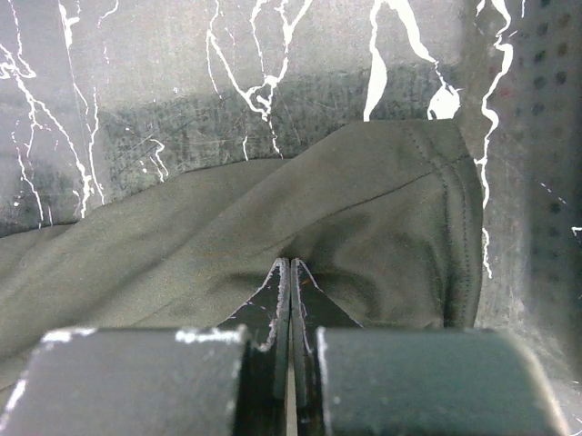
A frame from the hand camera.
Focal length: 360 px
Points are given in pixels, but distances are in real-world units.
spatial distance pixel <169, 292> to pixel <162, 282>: 0.6 cm
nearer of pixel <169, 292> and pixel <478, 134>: Pixel <478, 134>
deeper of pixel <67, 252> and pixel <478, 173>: Pixel <67, 252>
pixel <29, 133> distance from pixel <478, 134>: 19.5 cm
